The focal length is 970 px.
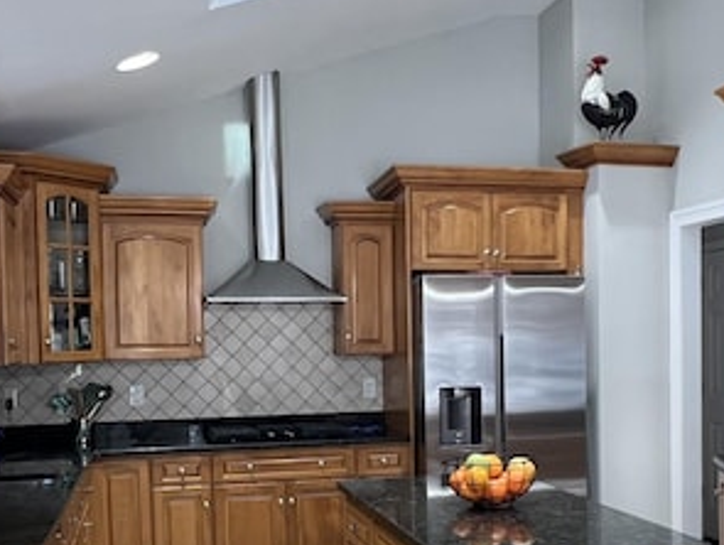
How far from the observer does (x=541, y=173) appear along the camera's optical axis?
17.4 ft

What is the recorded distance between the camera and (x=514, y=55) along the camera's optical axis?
6.16 meters

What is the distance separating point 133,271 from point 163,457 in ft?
3.35

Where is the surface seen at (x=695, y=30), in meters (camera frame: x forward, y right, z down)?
(5.29, 1.78, -1.27)

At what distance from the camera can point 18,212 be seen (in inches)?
193

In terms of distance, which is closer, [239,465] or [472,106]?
[239,465]

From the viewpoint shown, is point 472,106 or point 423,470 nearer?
point 423,470

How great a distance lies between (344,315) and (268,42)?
5.04ft

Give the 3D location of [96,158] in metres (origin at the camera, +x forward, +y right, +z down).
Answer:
(5.65, -1.49, -0.63)

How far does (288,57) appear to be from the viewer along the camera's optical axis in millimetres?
5432

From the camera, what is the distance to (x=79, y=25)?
3585mm

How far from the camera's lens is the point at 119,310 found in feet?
17.1

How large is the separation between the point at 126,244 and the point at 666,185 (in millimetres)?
2942

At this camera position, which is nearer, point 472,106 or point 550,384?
point 550,384

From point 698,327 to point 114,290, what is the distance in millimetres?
3190

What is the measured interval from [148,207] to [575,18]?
2.64 meters

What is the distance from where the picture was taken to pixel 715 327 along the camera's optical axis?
18.1 feet

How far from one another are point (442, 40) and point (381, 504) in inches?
149

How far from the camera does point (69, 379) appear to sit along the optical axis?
17.9 feet

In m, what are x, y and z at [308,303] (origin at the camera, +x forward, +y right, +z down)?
(5.74, -0.31, 0.19)

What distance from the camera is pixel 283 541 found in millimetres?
4995
